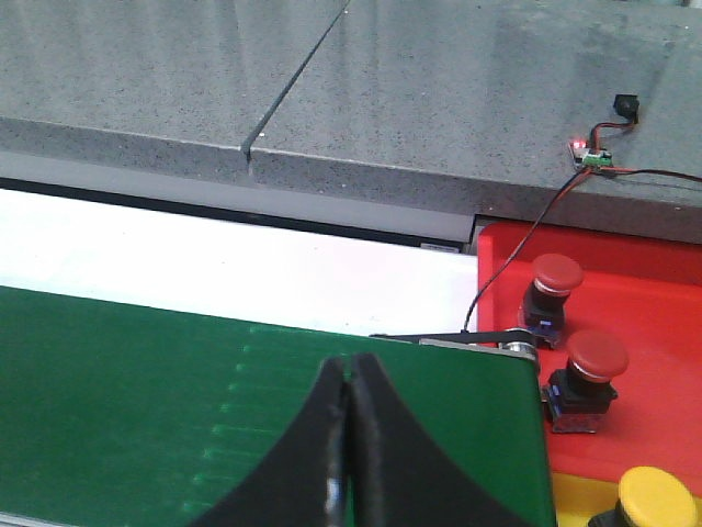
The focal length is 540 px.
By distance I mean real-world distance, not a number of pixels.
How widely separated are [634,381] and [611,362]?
10.5cm

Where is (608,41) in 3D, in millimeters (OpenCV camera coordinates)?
(368, -296, 769)

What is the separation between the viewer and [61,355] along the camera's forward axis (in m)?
0.35

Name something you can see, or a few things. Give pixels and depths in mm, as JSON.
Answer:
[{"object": "red tray", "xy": [658, 309], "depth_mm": 489}, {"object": "yellow button", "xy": [657, 492], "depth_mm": 280}, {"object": "belt", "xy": [221, 407], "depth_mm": 323}]

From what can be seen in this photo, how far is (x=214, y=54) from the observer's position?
676 millimetres

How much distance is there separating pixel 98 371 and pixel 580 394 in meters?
0.32

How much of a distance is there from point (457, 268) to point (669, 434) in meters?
0.22

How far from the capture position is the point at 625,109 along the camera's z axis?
57.1 cm

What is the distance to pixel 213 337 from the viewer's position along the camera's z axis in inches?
14.26

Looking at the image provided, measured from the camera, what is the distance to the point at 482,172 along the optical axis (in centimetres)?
48.3

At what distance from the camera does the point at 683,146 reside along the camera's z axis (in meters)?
0.53

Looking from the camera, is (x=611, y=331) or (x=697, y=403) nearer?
(x=697, y=403)

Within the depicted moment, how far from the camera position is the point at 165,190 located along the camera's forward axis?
0.58 m

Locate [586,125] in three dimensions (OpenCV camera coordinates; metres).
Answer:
(0.247, -0.129, 0.563)

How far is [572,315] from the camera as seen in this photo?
0.48m

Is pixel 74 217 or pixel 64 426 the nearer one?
pixel 64 426

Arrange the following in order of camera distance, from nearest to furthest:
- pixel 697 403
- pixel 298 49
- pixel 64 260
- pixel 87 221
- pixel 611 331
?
pixel 697 403, pixel 611 331, pixel 64 260, pixel 87 221, pixel 298 49

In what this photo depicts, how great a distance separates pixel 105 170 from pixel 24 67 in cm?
17.8
